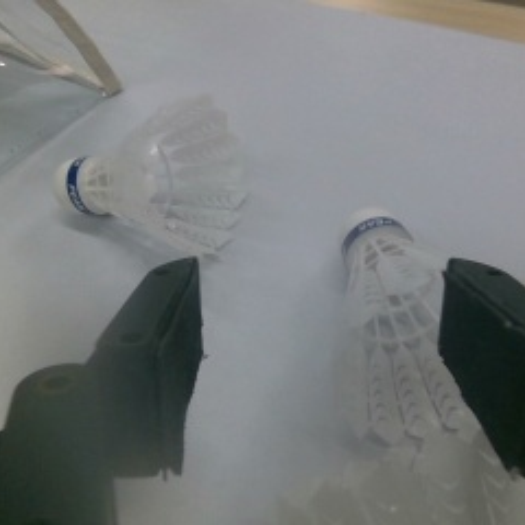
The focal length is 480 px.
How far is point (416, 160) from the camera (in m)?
0.228
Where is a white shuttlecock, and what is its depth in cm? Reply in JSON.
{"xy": [169, 187], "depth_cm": 21.6}
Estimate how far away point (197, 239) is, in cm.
20.3
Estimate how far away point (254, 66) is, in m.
0.293
